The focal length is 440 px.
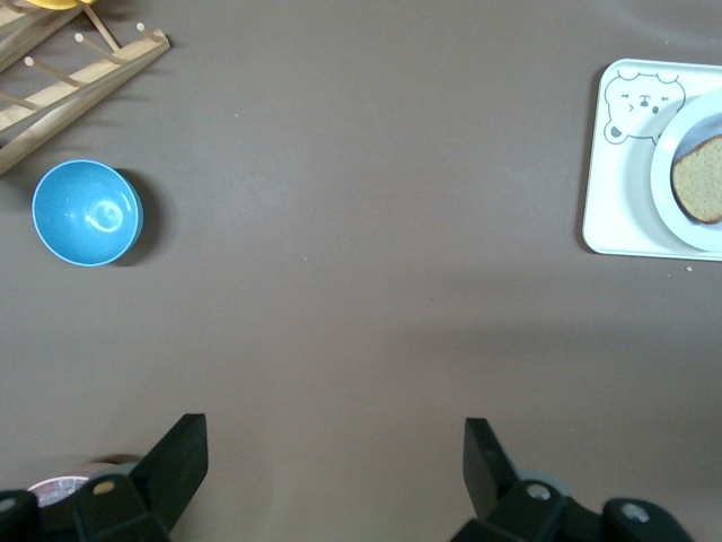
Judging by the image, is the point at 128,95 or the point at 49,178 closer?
the point at 49,178

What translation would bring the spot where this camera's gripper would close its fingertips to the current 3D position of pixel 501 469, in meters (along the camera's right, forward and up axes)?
(0.047, -0.048, 0.011)

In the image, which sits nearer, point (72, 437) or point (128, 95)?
point (128, 95)

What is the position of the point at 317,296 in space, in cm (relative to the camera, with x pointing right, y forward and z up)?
(-6.7, 62.7, -2.9)

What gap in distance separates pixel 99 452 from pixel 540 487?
723 millimetres

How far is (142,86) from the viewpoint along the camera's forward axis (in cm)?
58.9

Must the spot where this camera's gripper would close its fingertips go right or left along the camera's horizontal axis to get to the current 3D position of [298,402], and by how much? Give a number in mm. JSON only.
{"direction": "left", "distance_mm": 87}

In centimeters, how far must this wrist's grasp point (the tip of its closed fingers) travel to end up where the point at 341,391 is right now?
49.1

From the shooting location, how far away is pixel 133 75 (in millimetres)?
585

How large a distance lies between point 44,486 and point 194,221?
1.357ft

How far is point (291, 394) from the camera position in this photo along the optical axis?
641mm

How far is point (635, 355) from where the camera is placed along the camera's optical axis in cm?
64.8

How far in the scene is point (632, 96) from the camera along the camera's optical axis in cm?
60.7

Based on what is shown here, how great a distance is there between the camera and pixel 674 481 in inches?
26.37

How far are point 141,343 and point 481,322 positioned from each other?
49.3cm

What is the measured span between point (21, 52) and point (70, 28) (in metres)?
0.07

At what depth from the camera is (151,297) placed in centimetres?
62.0

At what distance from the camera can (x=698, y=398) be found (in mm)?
656

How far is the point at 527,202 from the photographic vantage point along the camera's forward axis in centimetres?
62.1

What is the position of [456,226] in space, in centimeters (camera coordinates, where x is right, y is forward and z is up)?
(13.0, 62.1, 7.0)

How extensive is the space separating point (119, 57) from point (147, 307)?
33.3cm

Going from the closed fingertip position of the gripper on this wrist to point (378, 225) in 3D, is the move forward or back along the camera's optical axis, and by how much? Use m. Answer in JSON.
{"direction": "forward", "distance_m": 0.454}

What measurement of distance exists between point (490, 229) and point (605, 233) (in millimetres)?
168

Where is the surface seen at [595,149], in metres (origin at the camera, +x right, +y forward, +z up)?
(0.326, 0.613, 0.178)

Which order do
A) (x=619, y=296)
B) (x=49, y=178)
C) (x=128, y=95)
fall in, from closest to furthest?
1. (x=49, y=178)
2. (x=128, y=95)
3. (x=619, y=296)

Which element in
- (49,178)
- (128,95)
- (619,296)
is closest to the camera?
(49,178)

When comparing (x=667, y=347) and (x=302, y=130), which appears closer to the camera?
(x=302, y=130)
